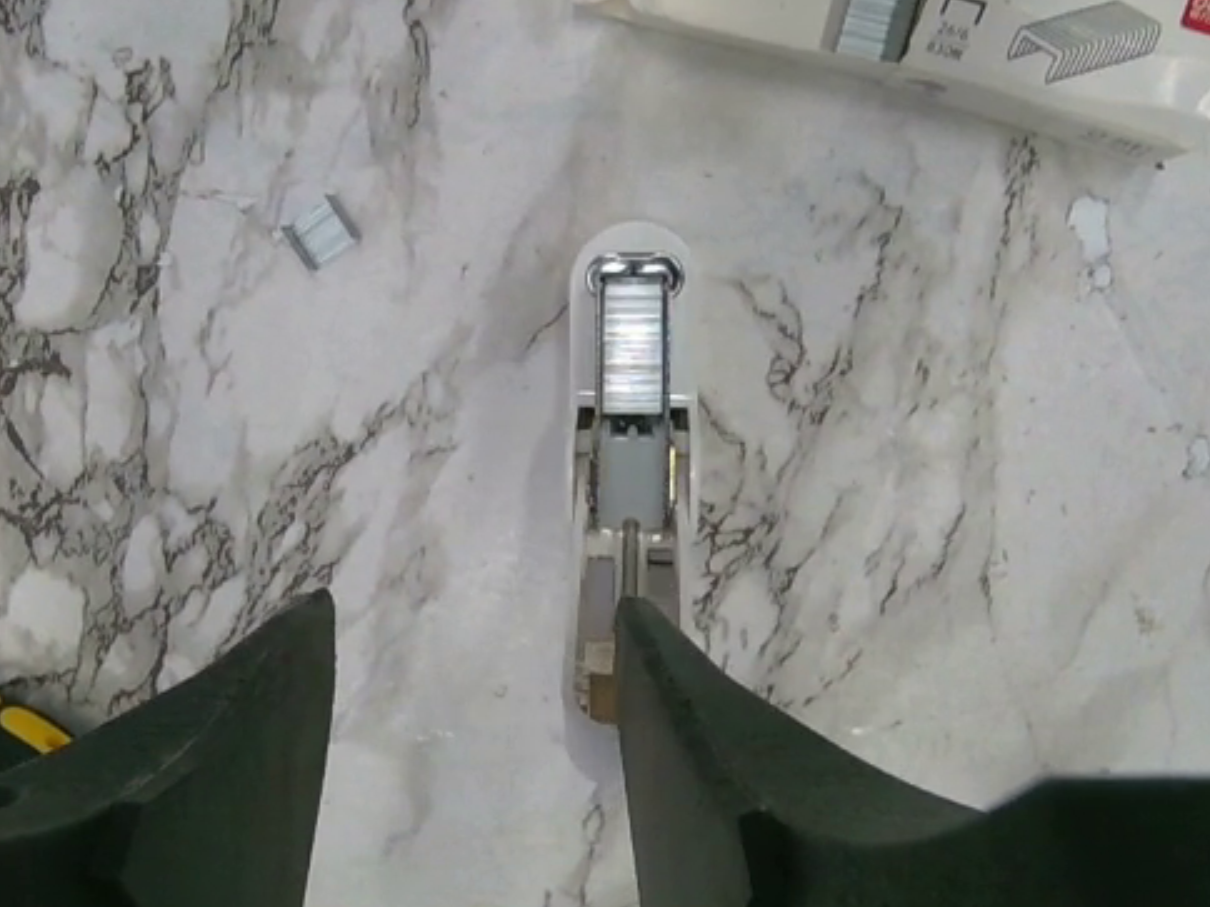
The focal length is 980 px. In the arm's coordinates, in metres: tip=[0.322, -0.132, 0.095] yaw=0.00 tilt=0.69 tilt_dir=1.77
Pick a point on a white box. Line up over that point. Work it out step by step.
White box: pixel (1073, 36)
Going straight down, the gripper lands at: (545, 511)
Error right in the image ~ 0.096 m
Error up in the image ~ 0.093 m
Image right, in the arm's axes = (cos(yaw), sin(yaw)) = (cos(0.00), sin(0.00)) = (1.000, 0.000)
Image up, in the arm's axes = (-sin(yaw), cos(yaw)) = (0.000, 1.000)
Move = error right * image right + error up * image up = 0.096 * (1.000, 0.000) + 0.093 * (0.000, 1.000) = (0.096, 0.093) m
New position = tip + move = (0.322, -0.132) + (0.096, 0.093) = (0.418, -0.039) m
Distance to move = sqrt(0.096**2 + 0.093**2) = 0.134 m
Lined up before moving (within 0.02 m)? 0.134 >= 0.02, so no
